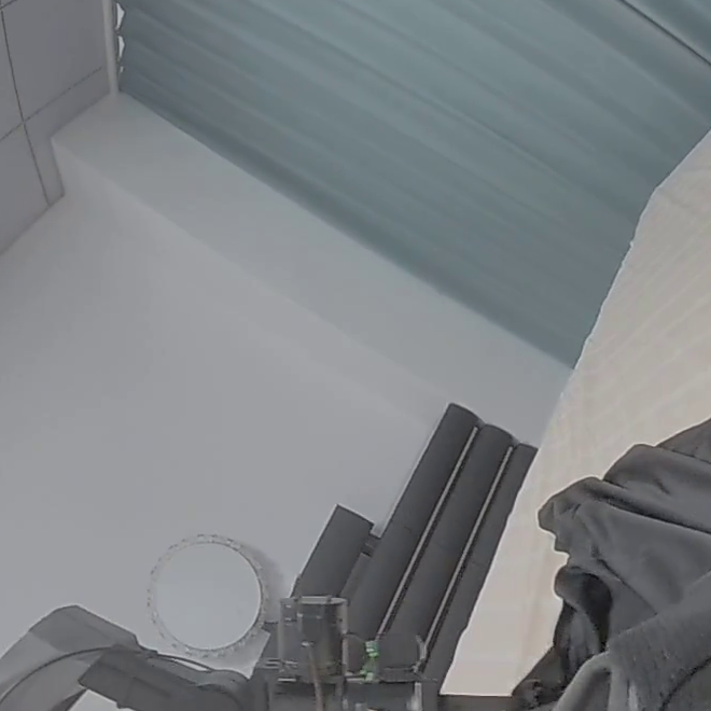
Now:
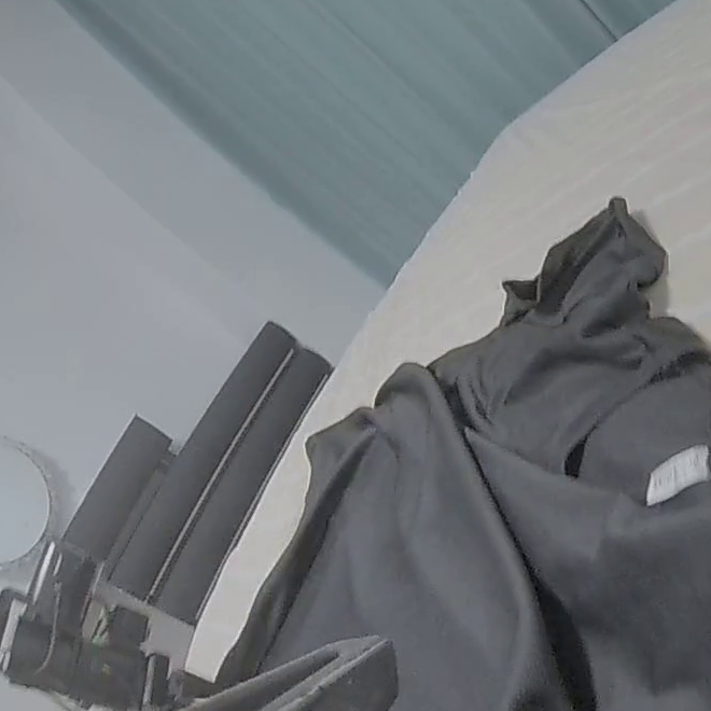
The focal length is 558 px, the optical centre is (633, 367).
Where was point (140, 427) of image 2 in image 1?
[343, 515]
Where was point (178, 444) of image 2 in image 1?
[379, 527]
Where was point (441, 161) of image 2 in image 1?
[592, 231]
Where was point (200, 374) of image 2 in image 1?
[393, 460]
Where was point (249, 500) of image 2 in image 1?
[450, 573]
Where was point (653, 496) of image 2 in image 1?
out of view
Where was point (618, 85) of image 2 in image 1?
out of view
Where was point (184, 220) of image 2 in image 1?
[359, 321]
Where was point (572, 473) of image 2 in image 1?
out of view
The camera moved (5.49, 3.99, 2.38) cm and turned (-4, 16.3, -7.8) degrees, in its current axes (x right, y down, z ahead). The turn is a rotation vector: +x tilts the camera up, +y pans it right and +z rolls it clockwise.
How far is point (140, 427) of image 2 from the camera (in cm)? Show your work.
Match in image 1: (343, 515)
Lens distortion: too large to triangulate
Depth ≈ 158.3 cm
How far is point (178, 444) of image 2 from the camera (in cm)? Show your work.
Match in image 1: (379, 527)
Lens distortion: too large to triangulate
Depth ≈ 171.1 cm
